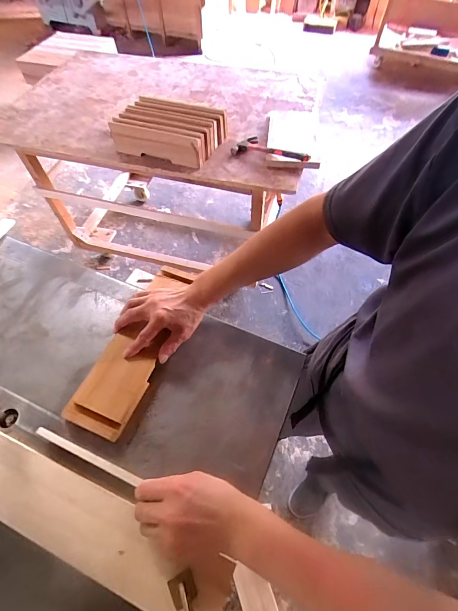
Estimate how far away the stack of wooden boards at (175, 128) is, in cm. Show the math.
Opposite edges: (108, 122), (224, 142)
Actual size ≈ 39.0 cm
Size in the image = √((224 - 108)² + (142 - 122)²) = 118 px
Focal length ≈ 320 px
Depth = focal length · actual size / size in the image = 320 · 39.0 / 118 = 105.8 cm
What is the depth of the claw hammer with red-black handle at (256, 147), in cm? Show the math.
Opposite edges: (231, 148), (310, 157)
Actual size ≈ 25.8 cm
Size in the image = √((310 - 231)² + (157 - 148)²) = 80 px
Depth = focal length · actual size / size in the image = 320 · 25.8 / 80 = 103.2 cm
